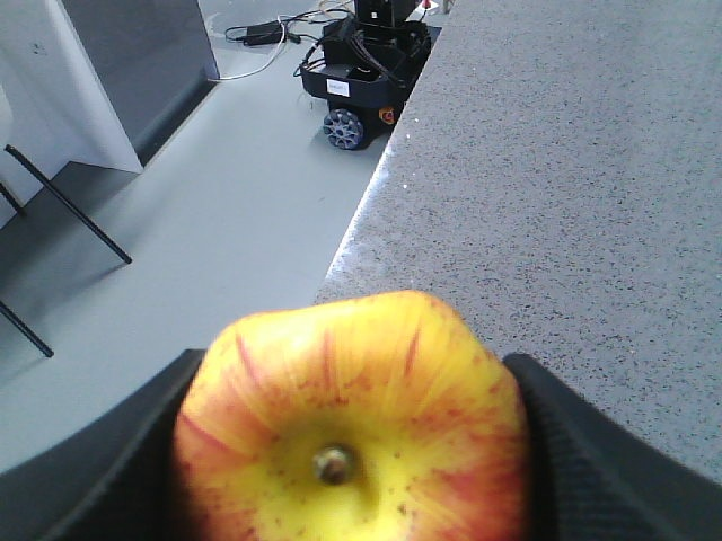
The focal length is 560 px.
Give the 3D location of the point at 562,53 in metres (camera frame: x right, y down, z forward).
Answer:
(0.267, -0.261, 0.737)

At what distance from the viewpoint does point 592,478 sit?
7.3 centimetres

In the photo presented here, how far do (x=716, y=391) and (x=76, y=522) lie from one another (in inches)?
17.94

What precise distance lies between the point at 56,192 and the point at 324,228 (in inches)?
30.04

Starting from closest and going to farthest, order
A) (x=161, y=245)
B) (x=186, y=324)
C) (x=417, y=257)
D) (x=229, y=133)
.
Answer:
1. (x=417, y=257)
2. (x=186, y=324)
3. (x=161, y=245)
4. (x=229, y=133)

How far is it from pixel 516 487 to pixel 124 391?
149.2cm

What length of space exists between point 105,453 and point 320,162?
1.932 meters

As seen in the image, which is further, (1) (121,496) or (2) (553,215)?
(2) (553,215)

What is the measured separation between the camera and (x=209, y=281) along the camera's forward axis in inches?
65.05

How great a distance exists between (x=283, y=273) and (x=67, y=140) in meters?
1.029

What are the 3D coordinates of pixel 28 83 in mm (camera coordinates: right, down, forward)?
(-1093, -557, 1859)

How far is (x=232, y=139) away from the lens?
2120 mm

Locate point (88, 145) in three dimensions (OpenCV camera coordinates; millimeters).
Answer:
(-972, -381, 2017)

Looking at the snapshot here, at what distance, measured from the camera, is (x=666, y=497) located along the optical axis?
6.7 cm

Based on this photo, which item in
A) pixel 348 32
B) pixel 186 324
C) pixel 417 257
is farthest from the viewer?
pixel 348 32

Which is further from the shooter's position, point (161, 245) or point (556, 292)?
point (161, 245)

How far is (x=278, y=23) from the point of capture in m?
2.686

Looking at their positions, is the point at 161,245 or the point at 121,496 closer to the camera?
the point at 121,496

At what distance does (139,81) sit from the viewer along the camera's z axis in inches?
76.88

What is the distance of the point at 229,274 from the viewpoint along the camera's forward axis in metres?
1.666

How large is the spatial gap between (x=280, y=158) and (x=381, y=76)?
0.468m

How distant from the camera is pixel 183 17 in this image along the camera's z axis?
6.945ft

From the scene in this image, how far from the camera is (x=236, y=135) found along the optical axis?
2130 millimetres
